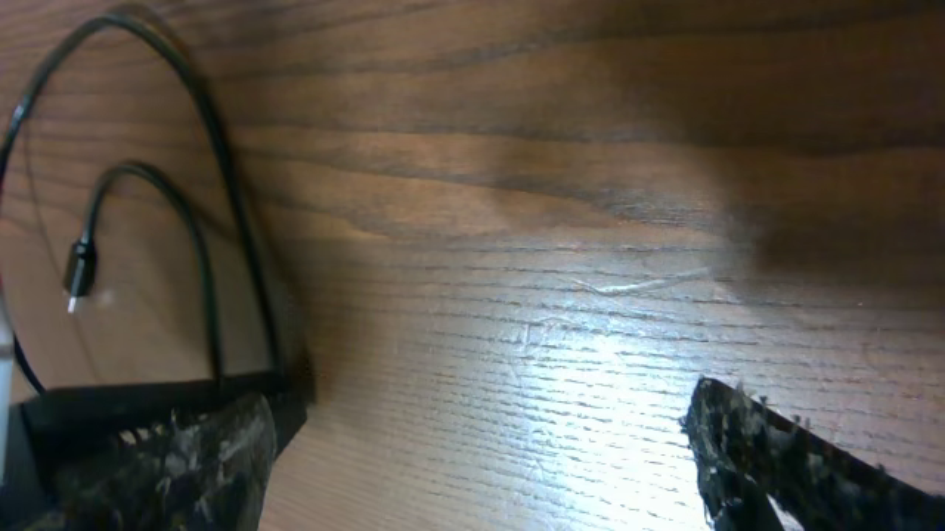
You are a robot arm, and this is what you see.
How far are the gripper fingertips from the black plug? Answer in a sentence.
The gap is 27.0cm.
